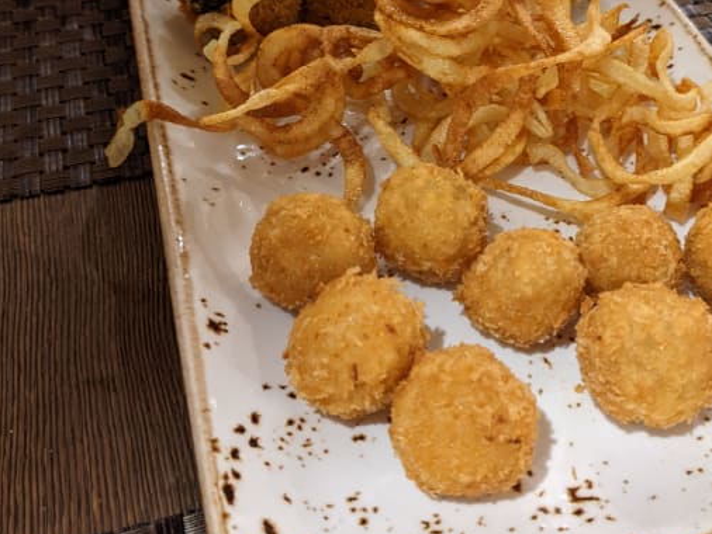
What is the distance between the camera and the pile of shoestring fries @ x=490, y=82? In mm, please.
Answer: I'd say 462 millimetres.
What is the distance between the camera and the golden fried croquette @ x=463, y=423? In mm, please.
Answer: I'd say 379 millimetres.
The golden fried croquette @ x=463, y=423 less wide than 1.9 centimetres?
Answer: no
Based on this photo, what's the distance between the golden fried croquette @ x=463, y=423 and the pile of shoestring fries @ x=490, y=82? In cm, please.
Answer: It's about 12.7 centimetres.
